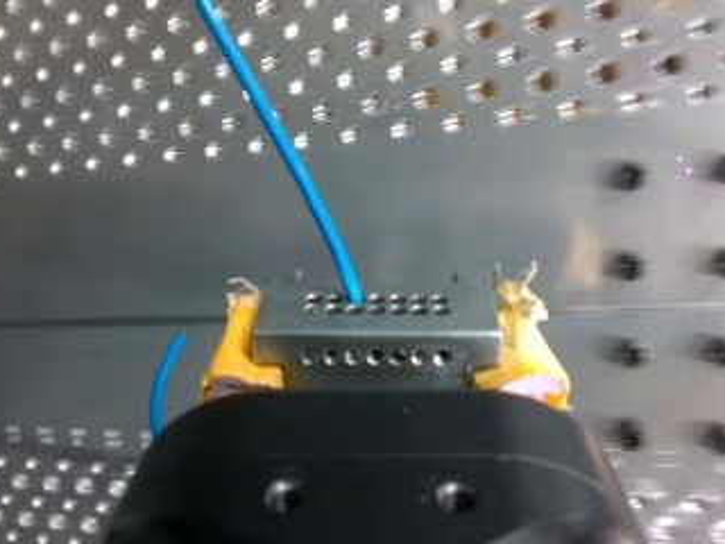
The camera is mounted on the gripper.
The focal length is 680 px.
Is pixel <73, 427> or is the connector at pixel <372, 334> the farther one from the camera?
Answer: Pixel <73, 427>.
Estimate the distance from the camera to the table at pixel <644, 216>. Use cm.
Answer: 22.9 cm.
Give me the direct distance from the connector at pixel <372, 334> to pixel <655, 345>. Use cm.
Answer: 15.4 cm.
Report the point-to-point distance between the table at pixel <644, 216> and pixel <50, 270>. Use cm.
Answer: 25.4 cm.
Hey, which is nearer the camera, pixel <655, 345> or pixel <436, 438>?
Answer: Pixel <436, 438>.
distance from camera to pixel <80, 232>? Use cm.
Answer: 30.6 cm.
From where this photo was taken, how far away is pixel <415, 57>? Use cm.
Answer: 24.5 cm.
